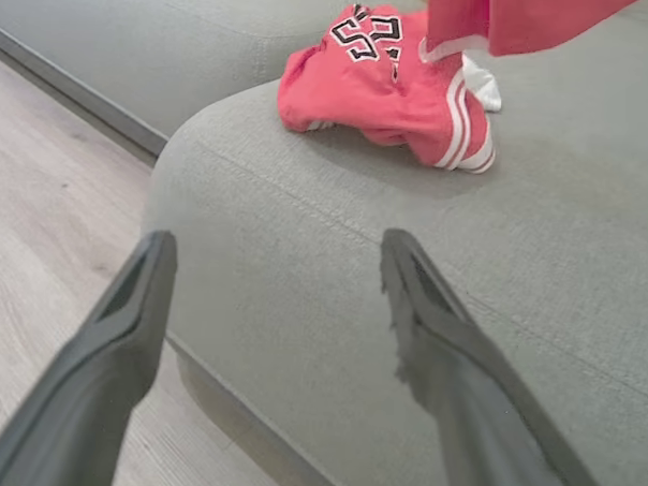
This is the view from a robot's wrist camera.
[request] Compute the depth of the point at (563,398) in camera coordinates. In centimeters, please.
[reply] Depth: 33.3 centimeters.
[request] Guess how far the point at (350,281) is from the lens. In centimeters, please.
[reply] It's about 38.7 centimeters away.
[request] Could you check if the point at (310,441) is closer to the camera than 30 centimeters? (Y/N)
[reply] N
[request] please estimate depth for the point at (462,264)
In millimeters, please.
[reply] 370 millimeters.
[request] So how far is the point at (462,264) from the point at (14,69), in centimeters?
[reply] Best guess: 138.7 centimeters.
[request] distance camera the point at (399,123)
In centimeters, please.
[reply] About 38.7 centimeters.
